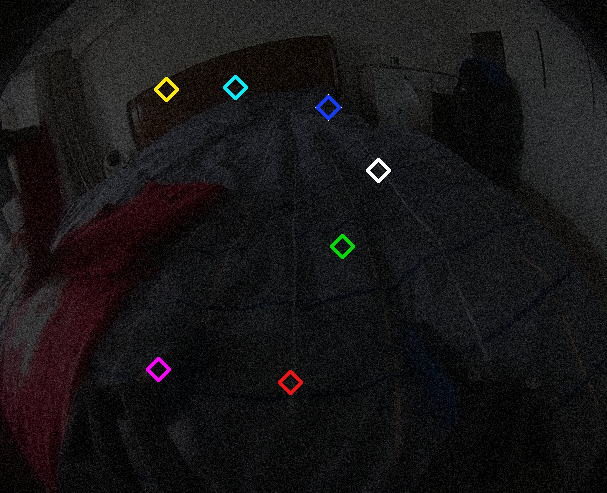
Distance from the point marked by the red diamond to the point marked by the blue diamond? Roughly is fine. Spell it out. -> One thousand two hundred forty-two millimetres.
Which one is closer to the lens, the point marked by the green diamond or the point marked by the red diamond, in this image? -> The point marked by the red diamond.
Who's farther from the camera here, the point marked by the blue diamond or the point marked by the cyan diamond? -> The point marked by the cyan diamond.
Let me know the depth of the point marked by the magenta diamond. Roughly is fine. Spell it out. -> Sixty-four millimetres.
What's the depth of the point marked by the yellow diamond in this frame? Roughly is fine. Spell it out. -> One thousand two hundred five millimetres.
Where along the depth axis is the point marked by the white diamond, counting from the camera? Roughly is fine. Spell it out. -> One hundred eighty-six millimetres.
